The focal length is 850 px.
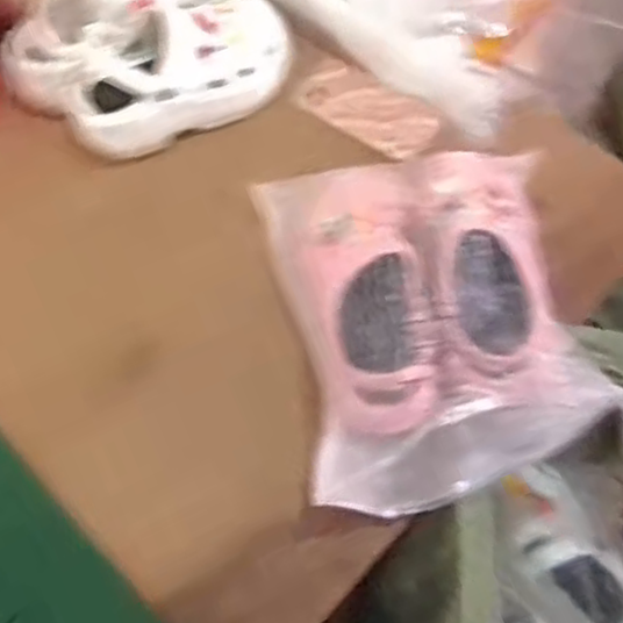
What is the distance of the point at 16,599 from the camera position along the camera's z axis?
74.8cm

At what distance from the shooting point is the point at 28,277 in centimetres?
93.5

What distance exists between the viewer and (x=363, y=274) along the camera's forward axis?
746mm

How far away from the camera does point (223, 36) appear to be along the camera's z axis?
34.93 inches

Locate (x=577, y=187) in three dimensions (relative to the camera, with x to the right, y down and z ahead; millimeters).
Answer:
(318, -148, 999)

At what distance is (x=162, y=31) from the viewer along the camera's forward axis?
865 mm

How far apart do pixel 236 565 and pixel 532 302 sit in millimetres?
358

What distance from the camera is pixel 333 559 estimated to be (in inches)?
30.77

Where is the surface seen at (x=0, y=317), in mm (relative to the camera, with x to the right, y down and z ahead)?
(-327, 6, 909)

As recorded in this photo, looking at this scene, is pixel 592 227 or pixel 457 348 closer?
pixel 457 348

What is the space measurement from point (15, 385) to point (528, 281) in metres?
0.504

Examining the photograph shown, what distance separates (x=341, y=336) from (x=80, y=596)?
32.0 cm

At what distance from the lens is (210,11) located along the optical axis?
879mm

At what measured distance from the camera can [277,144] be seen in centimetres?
95.8

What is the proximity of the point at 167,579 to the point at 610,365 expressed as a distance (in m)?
0.457

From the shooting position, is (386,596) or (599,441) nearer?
(386,596)

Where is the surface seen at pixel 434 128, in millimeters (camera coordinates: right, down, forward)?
(135, -201, 919)

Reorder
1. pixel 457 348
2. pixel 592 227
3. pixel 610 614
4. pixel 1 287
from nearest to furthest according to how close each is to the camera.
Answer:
pixel 457 348, pixel 610 614, pixel 1 287, pixel 592 227

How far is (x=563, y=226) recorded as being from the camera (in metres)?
1.015

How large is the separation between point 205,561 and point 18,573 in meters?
0.160

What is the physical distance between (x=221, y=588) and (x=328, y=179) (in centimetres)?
39.1

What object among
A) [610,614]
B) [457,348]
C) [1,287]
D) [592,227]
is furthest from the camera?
[592,227]

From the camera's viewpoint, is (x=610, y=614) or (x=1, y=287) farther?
(x=1, y=287)
